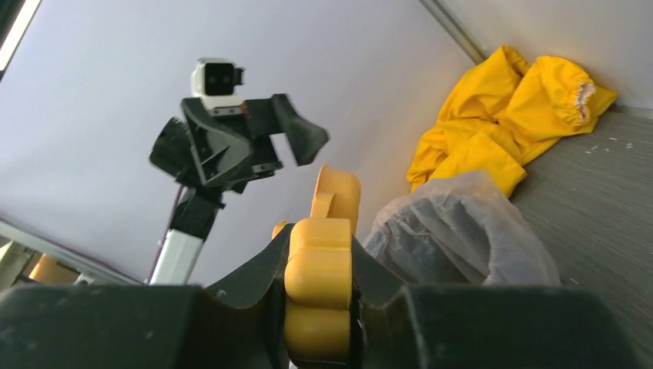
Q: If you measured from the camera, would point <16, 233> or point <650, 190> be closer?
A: point <650, 190>
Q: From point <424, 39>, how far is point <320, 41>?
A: 25.0 centimetres
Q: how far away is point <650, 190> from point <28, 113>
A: 114.8 centimetres
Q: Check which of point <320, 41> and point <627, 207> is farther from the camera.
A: point <320, 41>
